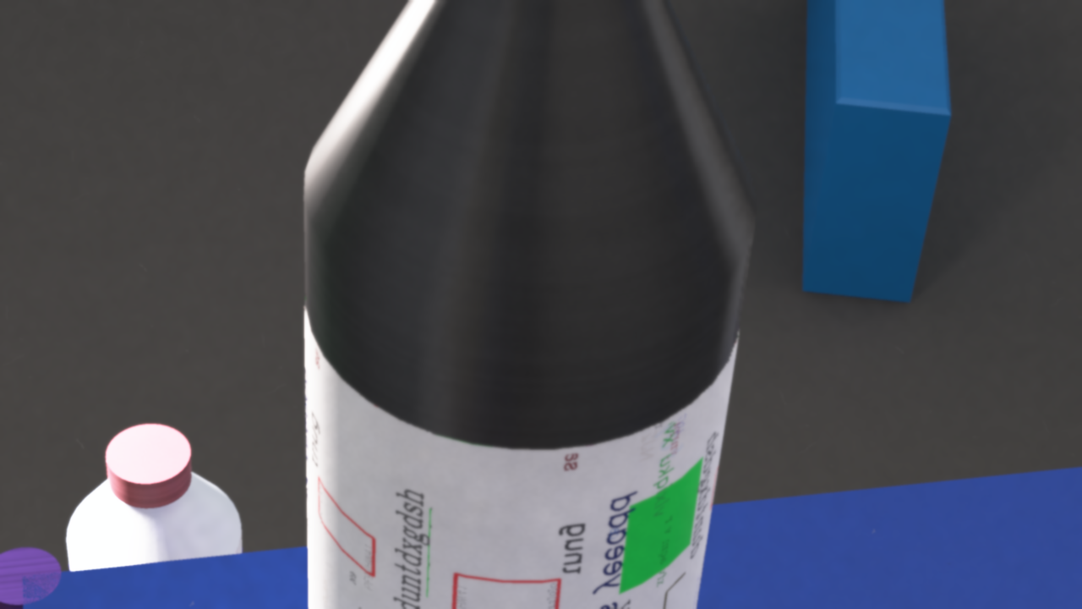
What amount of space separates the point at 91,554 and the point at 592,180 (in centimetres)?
55.2

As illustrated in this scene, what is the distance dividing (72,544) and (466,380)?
54.2cm

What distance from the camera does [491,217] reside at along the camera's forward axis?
315mm

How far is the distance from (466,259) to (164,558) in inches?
20.86

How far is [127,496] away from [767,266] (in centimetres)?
137.5

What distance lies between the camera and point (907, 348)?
206.1cm

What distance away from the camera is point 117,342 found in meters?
2.01

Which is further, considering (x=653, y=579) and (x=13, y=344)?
(x=13, y=344)

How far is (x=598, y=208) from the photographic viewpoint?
0.32 meters

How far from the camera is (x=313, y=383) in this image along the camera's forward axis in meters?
0.36

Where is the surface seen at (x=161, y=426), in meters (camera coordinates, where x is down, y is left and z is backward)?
(0.045, 0.139, -0.830)

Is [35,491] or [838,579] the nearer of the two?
[838,579]

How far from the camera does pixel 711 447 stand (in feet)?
1.18

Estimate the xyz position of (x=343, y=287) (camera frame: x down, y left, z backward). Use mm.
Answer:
(-3, 29, -330)

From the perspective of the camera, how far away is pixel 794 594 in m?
0.49

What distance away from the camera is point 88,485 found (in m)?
1.87

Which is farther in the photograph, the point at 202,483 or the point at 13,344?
the point at 13,344

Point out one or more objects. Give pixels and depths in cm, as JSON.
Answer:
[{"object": "bottle", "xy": [151, 507], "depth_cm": 81.6}]
